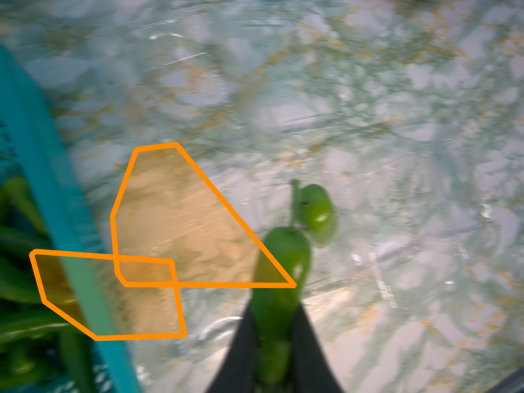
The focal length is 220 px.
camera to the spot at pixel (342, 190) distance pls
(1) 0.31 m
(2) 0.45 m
1
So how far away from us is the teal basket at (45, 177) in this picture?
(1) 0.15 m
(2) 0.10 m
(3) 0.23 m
1
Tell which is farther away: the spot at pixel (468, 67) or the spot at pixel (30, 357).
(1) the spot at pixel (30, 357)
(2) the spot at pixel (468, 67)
2
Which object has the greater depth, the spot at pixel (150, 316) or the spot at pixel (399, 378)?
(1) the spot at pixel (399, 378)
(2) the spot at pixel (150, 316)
1
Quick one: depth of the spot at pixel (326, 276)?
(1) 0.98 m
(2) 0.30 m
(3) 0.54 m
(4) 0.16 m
2
